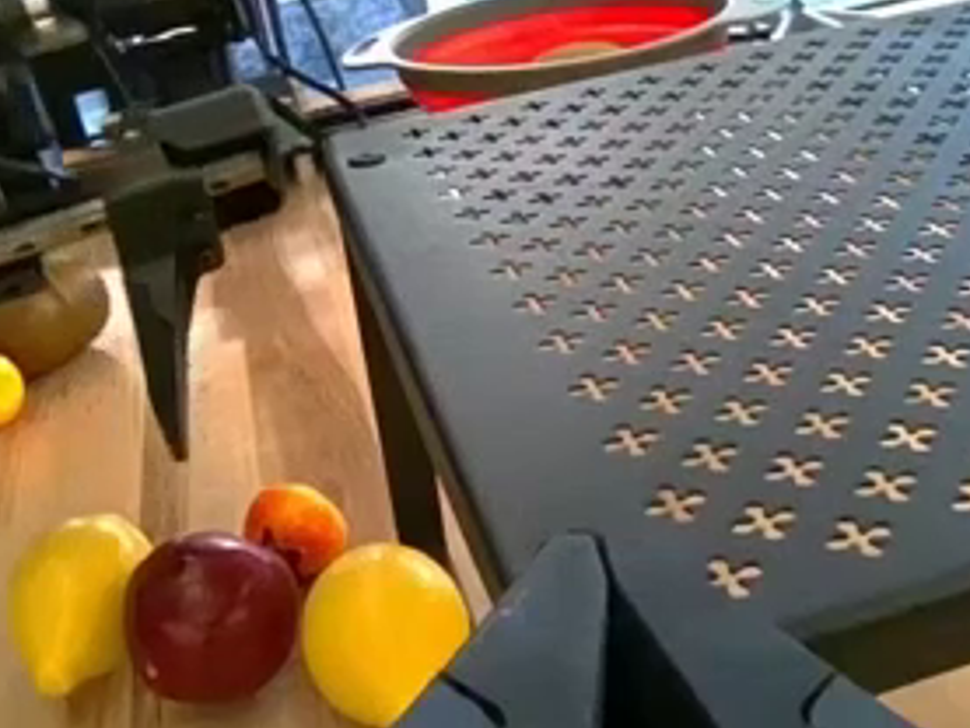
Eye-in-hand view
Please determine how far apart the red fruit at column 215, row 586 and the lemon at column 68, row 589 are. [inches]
approx 2.0 in
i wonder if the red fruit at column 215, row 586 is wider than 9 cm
No.
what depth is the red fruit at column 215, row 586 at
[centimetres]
Looks like 30.3 cm.
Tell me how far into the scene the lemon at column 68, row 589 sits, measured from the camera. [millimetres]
I'd say 321 mm.
